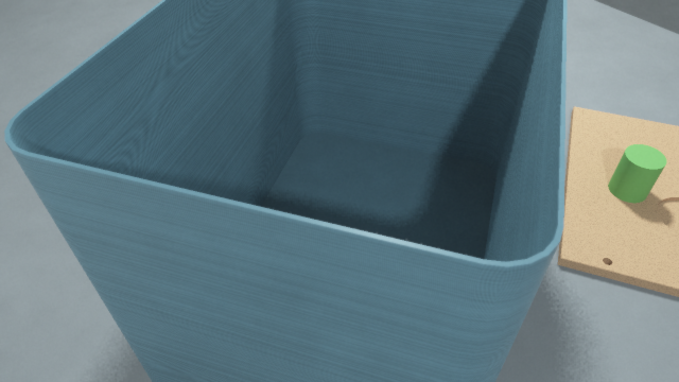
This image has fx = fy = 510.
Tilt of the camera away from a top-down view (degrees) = 45
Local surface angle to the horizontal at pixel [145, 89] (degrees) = 90
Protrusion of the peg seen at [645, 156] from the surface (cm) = 3.8
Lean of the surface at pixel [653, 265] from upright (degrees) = 90
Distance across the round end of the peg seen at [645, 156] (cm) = 3.1
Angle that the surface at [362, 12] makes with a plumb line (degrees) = 0
